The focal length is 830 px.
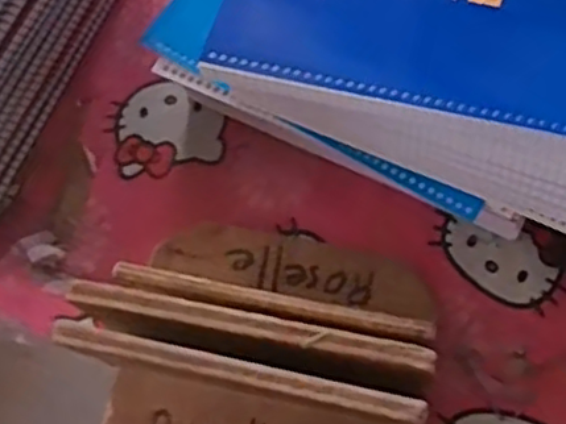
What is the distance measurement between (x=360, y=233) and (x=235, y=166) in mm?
99

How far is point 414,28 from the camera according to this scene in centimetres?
48.1

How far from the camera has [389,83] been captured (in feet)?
1.532

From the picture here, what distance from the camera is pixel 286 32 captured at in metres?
0.486

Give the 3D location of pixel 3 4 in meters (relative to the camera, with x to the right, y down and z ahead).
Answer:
(-0.175, -0.132, 0.526)

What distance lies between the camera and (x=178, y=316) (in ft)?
1.407

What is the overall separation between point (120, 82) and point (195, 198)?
10.8 centimetres

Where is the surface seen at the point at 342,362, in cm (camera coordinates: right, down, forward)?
(3.1, 7.3, 41.8)

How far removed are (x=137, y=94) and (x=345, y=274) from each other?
0.673ft

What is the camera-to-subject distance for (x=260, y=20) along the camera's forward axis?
1.602ft

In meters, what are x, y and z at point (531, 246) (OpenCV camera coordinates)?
(0.164, 0.022, 0.540)

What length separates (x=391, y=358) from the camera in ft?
1.340

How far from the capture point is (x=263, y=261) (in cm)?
54.7

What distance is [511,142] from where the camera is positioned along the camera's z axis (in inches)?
17.87

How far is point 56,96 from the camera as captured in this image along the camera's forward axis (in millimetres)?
602
